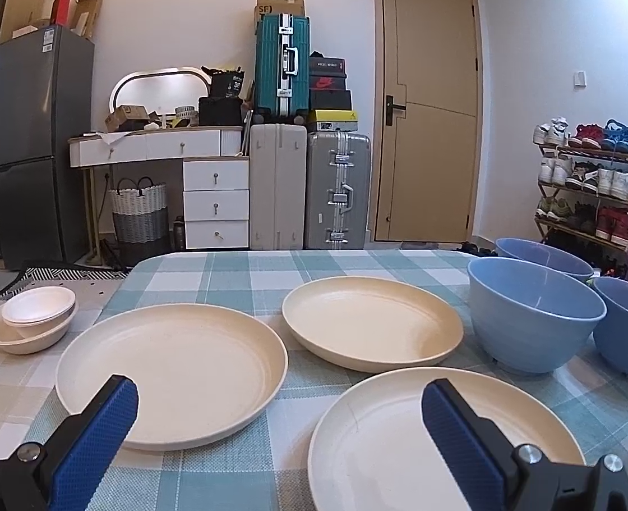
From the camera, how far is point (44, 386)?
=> 39 cm
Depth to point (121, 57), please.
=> 206 cm
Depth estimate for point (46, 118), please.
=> 160 cm
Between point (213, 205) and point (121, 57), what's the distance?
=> 149 cm
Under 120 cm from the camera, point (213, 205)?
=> no
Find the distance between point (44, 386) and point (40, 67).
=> 230 cm
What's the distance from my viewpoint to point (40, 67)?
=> 148 cm
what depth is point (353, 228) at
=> 240 cm
